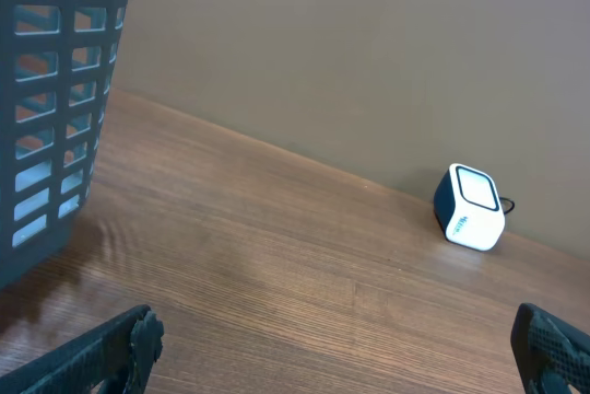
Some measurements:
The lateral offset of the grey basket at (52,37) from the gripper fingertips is 14.9 cm left.
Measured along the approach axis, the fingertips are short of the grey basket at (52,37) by 13.2 cm.
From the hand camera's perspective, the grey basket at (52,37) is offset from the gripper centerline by 6.7 cm up.
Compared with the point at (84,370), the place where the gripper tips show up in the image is higher.
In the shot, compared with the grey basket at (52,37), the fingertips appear lower.
